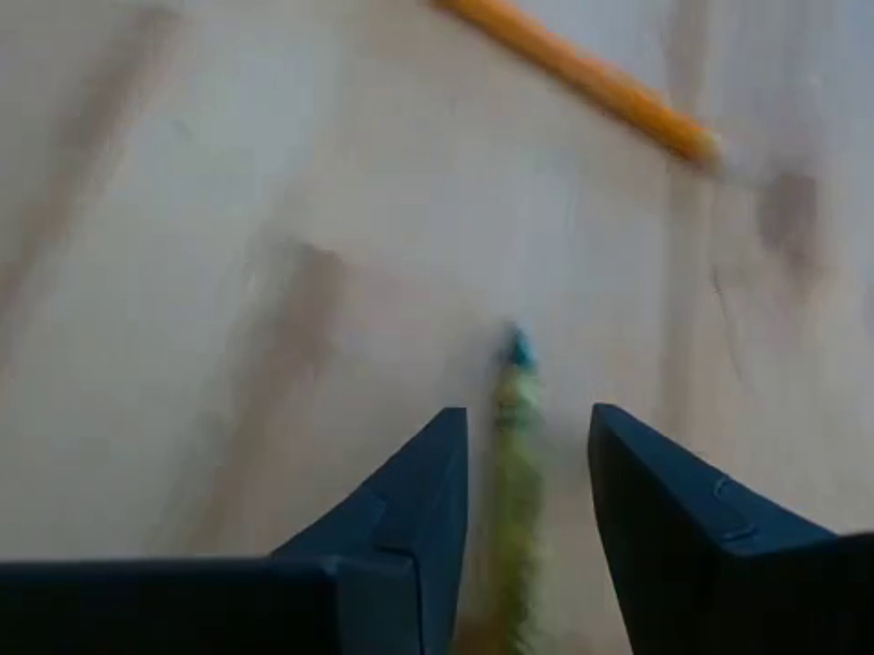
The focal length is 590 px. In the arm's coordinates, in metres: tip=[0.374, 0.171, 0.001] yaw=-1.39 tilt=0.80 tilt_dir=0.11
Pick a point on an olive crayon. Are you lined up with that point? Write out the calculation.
Olive crayon: pixel (512, 477)
Where the gripper would land if lowered straight down: (521, 435)
Gap right in the picture: about -0.002 m
Gap up in the picture: about -0.008 m
Picture right, in the arm's axes = (cos(yaw), sin(yaw)) = (cos(-1.39), sin(-1.39)) = (0.180, -0.984)
Picture up, in the arm's axes = (-sin(yaw), cos(yaw)) = (0.984, 0.180)
Move = gap right * picture right + gap up * picture up = -0.002 * (0.180, -0.984) + (-0.008) * (0.984, 0.180) = (-0.008, 0.001) m
Target = tip + move = (0.374, 0.171) + (-0.008, 0.001) = (0.366, 0.172) m
Distance to move = sqrt((-0.008)^2 + 0.001^2) = 0.008 m
Lined up (within 0.02 m)? 0.008 < 0.02, so yes
